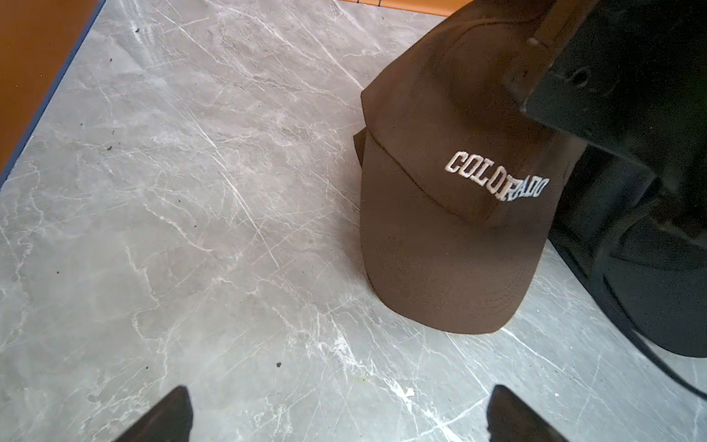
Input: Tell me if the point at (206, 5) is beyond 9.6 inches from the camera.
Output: yes
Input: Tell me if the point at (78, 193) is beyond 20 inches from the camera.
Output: no
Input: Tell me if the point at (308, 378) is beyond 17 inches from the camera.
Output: no
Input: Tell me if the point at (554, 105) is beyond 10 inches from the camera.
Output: no
